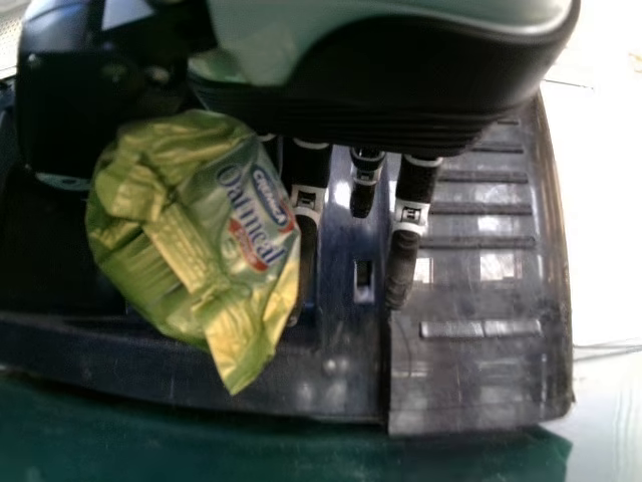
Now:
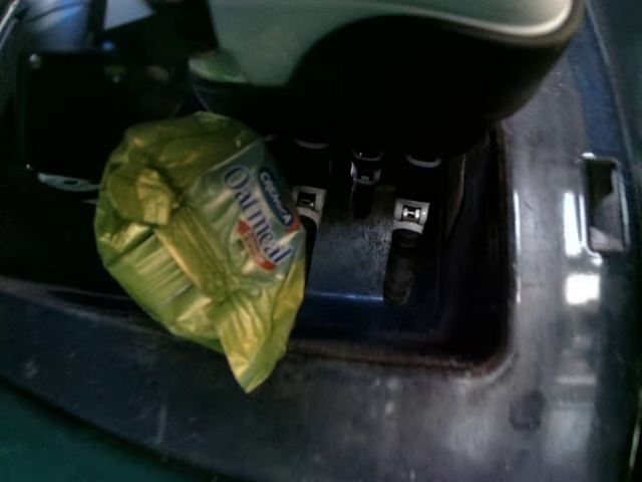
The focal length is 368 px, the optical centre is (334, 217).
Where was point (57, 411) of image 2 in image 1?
[107, 394]
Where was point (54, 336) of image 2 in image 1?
[103, 353]
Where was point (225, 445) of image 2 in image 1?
[203, 392]
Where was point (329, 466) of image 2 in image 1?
[248, 396]
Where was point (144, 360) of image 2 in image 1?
[162, 359]
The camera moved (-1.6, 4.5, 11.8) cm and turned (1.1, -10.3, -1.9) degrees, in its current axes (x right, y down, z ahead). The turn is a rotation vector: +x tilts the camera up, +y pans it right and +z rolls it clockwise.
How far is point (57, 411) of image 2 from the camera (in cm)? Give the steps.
Same point in image 1: (107, 394)
Lens distortion: too large to triangulate
Depth ~ 9.4 cm
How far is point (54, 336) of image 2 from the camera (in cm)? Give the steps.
Same point in image 1: (103, 353)
Lens distortion: too large to triangulate
Depth ~ 9.9 cm
